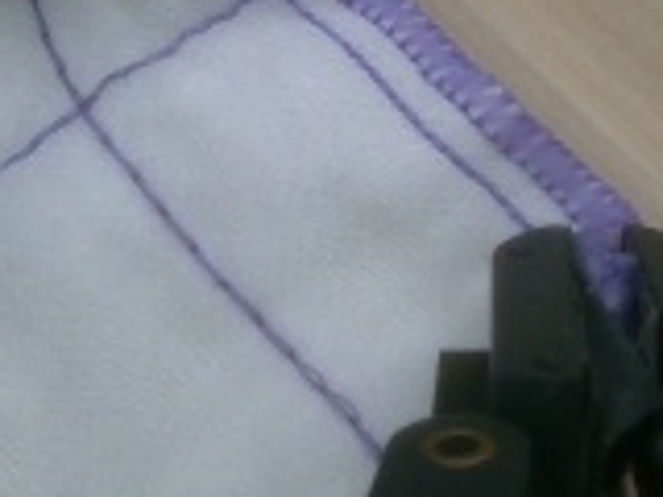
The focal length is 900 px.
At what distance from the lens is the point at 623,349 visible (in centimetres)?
8.5

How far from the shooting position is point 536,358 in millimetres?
76

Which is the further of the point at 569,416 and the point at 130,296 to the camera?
the point at 130,296

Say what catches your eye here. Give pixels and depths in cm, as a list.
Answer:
- stitched hem [462,89]: 11.7 cm

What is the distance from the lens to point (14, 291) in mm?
113

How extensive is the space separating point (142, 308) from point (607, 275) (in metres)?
0.053

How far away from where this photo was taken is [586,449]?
7.5cm

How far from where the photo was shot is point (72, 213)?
0.116 meters

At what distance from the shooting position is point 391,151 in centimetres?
11.2

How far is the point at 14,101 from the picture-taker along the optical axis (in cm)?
12.5

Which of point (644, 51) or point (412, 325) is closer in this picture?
point (412, 325)

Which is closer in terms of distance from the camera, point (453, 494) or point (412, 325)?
point (453, 494)

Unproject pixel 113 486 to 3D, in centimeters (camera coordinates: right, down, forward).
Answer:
(-2.3, 2.6, 10.3)

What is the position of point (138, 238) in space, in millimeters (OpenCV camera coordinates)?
(-22, -1, 113)

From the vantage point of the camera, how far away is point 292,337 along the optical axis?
0.342 feet

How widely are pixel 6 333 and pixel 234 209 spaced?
0.094 feet

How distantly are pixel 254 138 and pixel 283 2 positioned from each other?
0.91 inches

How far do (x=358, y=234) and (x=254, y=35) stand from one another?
33 mm
